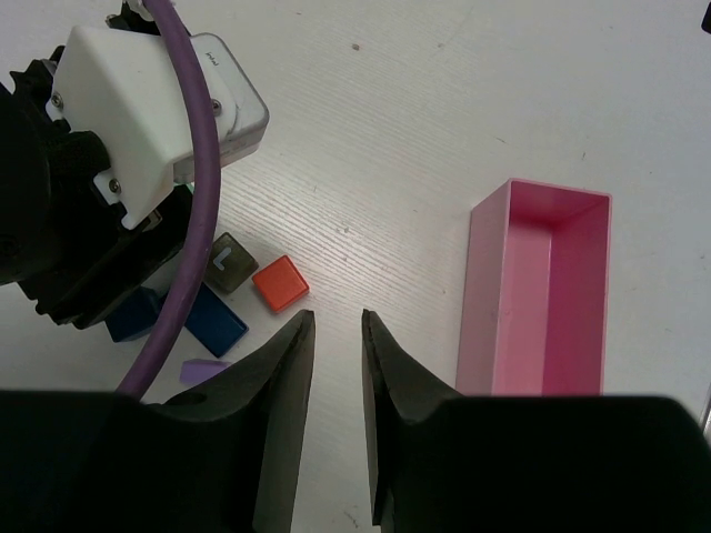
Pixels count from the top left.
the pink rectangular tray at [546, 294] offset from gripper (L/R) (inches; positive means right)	+6.3
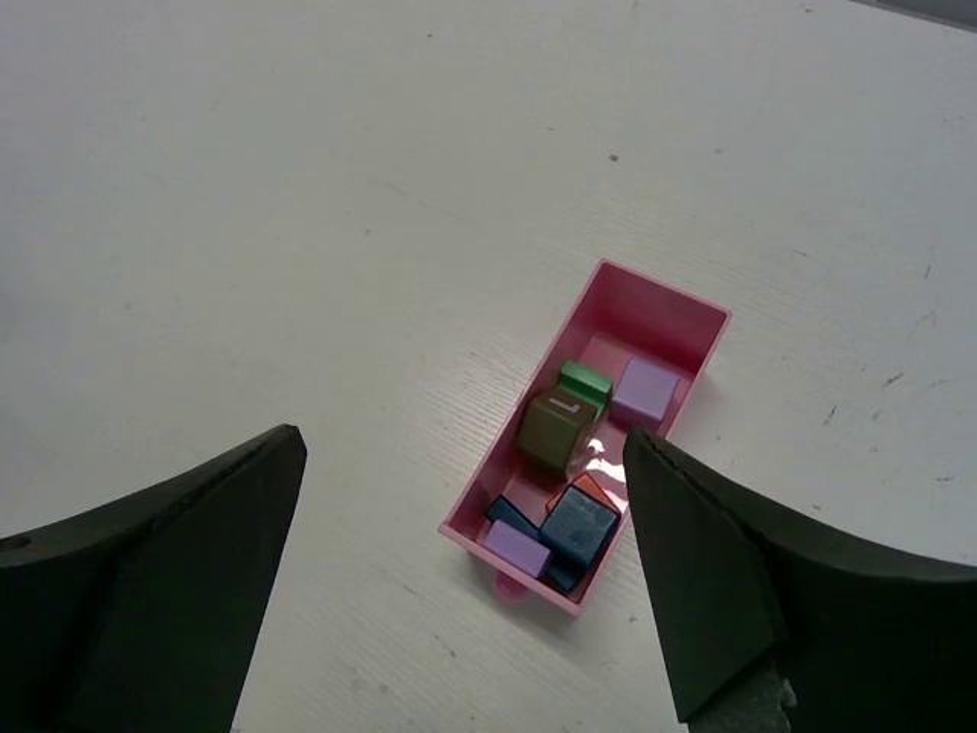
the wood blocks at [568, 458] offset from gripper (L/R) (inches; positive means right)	+1.8
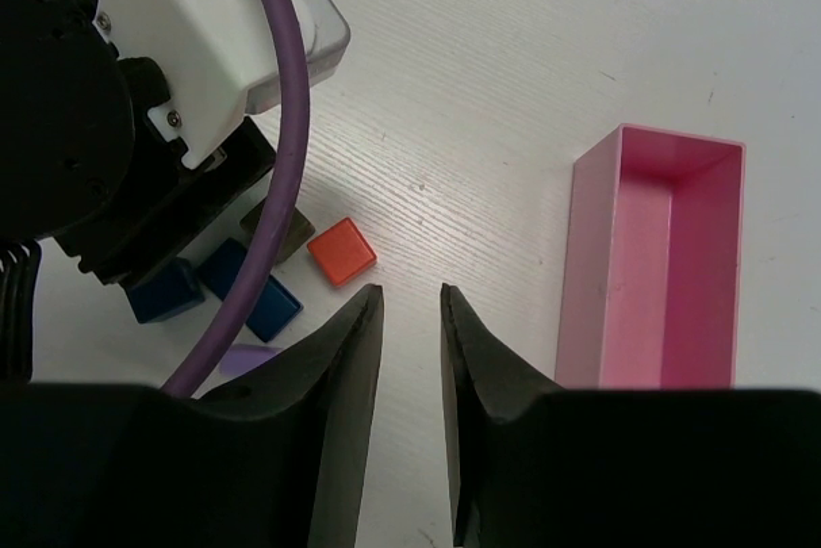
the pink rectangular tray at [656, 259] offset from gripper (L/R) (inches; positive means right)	+6.0
